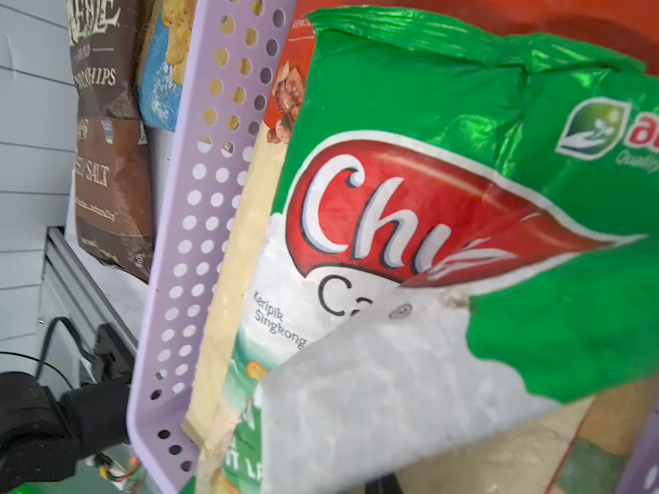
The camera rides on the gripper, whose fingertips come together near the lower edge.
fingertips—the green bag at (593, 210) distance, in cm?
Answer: 9.2 cm, roughly.
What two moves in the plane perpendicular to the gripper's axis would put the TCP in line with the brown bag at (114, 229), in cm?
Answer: Move 22.6 cm left and 5.8 cm down.
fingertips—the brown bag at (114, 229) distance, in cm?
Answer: 37.3 cm, roughly.
